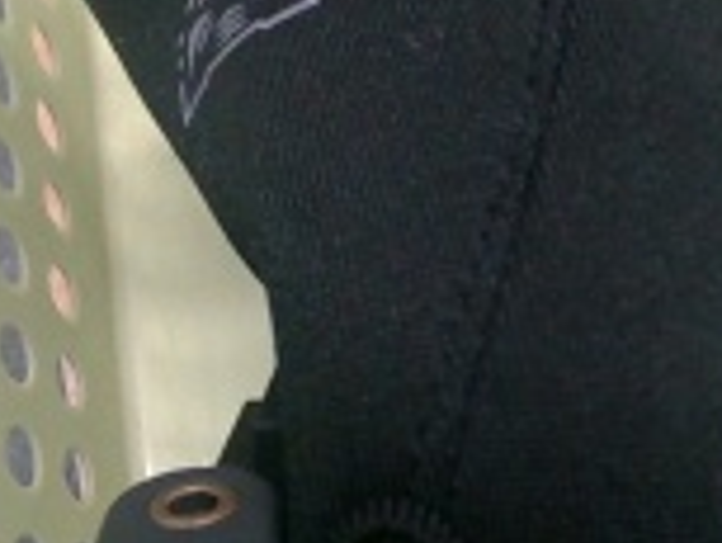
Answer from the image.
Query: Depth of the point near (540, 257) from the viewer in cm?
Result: About 7.3 cm from the camera.
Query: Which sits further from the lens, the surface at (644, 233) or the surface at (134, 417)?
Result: Looks like the surface at (134, 417).
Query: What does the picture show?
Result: A close-up of dark stitched fabric with a pale printed or sewn design near the top, beside a light greenish panel with holes, with dark gripper parts at the bottom.
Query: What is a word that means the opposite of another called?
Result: It is called an antonym.
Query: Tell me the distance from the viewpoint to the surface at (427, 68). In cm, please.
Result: Roughly 8.0 cm from the viewpoint.
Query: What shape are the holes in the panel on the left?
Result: They look oval.
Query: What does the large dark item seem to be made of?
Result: Woven fabric
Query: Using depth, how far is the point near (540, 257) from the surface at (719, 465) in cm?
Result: roughly 2.0 cm
